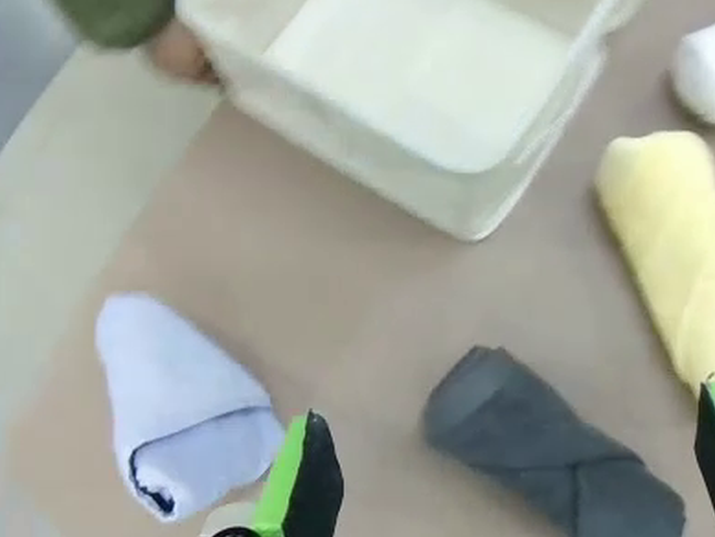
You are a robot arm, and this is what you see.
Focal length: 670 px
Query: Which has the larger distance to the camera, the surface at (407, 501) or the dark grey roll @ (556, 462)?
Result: The surface at (407, 501)
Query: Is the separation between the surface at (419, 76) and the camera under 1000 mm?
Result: Yep
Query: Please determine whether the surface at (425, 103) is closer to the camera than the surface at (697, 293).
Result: Nope
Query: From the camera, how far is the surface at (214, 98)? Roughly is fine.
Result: 1580 mm
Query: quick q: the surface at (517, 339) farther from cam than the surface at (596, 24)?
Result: Yep
